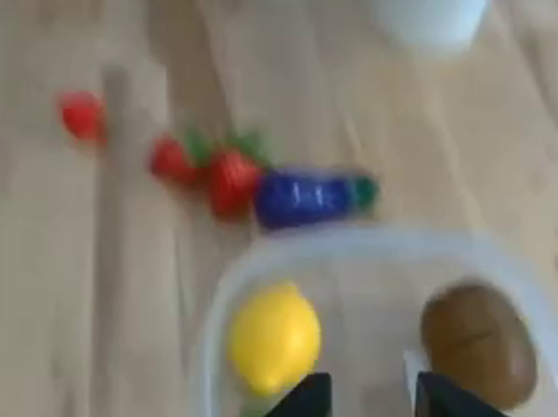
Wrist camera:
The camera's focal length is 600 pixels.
**Question:** Which would survive longer if the image were gradually cropped from the right: the brown kiwi or the strawberry at (233, 172)?
A. the brown kiwi B. the strawberry
**Answer:** B.

**Question:** In a top-to-bottom list of what's in the photo, would the strawberry at (233, 172) be placed after the yellow lemon?
A. no B. yes
**Answer:** A.

**Question:** A hand sweeping in sideways from the left side of the frame would come level with which one first, the brown kiwi or the strawberry at (233, 172)?
A. the strawberry B. the brown kiwi
**Answer:** A.

**Question:** If a banner gradually covered the image from the top down, which of the brown kiwi or the strawberry at (233, 172) would be hidden first?
A. the strawberry B. the brown kiwi
**Answer:** A.

